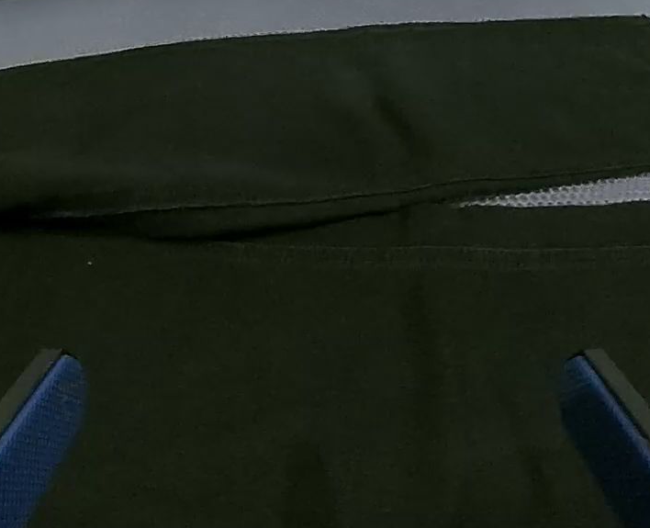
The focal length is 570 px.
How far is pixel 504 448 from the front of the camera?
0.208 m

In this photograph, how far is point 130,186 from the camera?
28.5 cm

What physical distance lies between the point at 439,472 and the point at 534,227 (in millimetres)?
138

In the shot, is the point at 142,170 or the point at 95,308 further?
the point at 142,170

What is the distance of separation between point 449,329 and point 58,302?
187 mm

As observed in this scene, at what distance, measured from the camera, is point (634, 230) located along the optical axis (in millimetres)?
273

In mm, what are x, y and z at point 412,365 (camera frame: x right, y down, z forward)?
(37, 43, 235)

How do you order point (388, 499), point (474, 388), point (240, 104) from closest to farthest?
1. point (388, 499)
2. point (474, 388)
3. point (240, 104)

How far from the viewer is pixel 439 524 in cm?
19.2

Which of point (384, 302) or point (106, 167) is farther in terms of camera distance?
point (106, 167)

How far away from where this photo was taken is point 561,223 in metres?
0.278

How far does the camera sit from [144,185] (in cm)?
28.7

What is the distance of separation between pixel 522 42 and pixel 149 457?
378 mm

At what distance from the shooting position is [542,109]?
33.9 centimetres

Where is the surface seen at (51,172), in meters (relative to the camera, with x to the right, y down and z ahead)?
(-0.150, -0.047, 0.281)

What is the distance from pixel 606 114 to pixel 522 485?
255mm

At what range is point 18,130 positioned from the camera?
1.117 feet

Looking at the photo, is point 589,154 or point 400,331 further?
point 589,154

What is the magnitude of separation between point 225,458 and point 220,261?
0.329 ft

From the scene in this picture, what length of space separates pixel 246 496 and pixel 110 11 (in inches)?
17.57

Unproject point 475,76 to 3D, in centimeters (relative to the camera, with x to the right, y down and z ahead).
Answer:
(10.4, -12.7, 36.5)

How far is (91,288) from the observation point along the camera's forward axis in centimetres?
26.4

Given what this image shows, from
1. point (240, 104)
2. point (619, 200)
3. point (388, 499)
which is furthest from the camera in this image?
point (240, 104)
